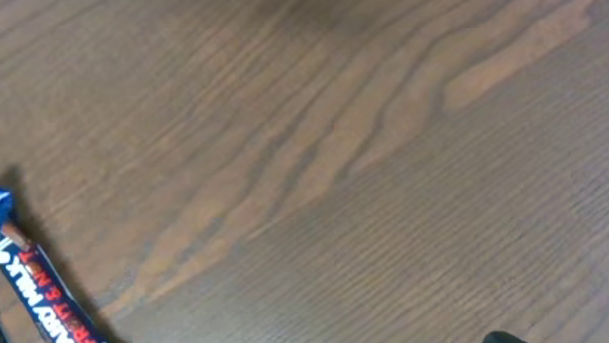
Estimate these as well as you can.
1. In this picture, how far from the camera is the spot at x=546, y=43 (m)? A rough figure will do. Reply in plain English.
The distance from the camera to the spot at x=546, y=43 is 0.32 metres.
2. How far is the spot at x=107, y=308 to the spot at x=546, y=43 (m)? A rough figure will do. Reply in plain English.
Straight-line distance, the spot at x=107, y=308 to the spot at x=546, y=43: 0.32 metres.
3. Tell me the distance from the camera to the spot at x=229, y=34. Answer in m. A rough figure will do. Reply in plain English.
The spot at x=229, y=34 lies at roughly 0.32 metres from the camera.
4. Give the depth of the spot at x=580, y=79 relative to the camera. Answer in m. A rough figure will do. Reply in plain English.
In this image, the depth of the spot at x=580, y=79 is roughly 0.32 metres.
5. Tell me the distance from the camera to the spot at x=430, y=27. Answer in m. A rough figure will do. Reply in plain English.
The distance from the camera to the spot at x=430, y=27 comes out to 0.32 metres.
